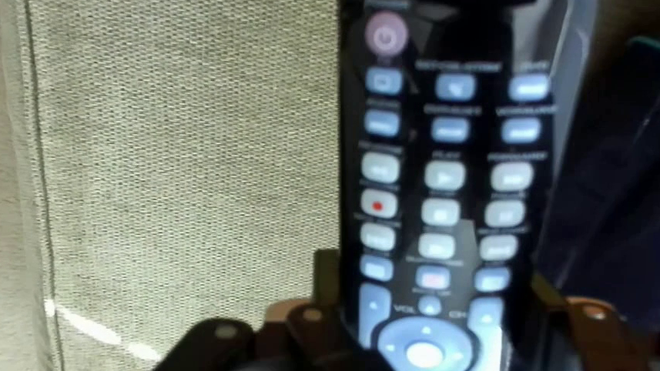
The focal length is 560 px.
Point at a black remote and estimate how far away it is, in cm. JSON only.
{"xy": [467, 4], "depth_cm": 10.9}
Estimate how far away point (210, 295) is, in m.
0.418
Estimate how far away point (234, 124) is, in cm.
36.2
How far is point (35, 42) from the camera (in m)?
0.336
